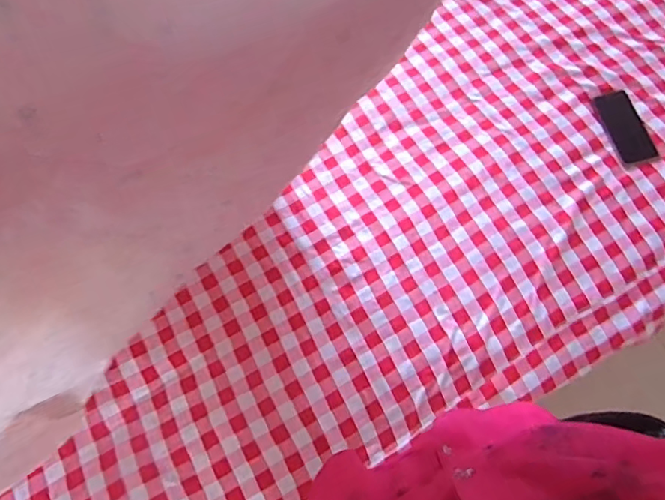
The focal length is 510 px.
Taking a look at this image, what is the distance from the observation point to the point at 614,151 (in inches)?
37.16

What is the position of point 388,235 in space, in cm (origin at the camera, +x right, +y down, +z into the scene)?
(10.7, -3.0, 94.6)

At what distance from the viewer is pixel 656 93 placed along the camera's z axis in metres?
0.95

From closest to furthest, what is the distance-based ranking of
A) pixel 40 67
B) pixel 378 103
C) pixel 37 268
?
pixel 40 67, pixel 37 268, pixel 378 103

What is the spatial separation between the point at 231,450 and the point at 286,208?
42.2cm

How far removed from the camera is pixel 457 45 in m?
1.06

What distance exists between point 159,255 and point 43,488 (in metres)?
0.60

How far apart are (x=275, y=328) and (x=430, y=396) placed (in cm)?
28.7

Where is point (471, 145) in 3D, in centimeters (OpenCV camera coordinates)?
(28.0, -21.1, 98.0)

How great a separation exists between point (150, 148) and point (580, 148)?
2.881 ft

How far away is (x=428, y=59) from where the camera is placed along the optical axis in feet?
3.45

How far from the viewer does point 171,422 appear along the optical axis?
90.0cm

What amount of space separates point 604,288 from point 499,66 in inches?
19.57

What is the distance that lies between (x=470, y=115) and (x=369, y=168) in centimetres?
23.8

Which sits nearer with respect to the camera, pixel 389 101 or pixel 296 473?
pixel 296 473

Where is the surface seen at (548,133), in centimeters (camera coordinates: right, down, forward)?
(43.3, -23.4, 96.5)

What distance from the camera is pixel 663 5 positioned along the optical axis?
1007 millimetres

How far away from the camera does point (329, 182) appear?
3.263 ft

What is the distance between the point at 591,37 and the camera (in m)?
1.01

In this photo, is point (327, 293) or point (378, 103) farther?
point (378, 103)

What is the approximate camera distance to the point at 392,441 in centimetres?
87.1

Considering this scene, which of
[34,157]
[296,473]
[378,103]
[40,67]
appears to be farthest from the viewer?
[378,103]

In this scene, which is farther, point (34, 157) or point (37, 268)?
point (37, 268)
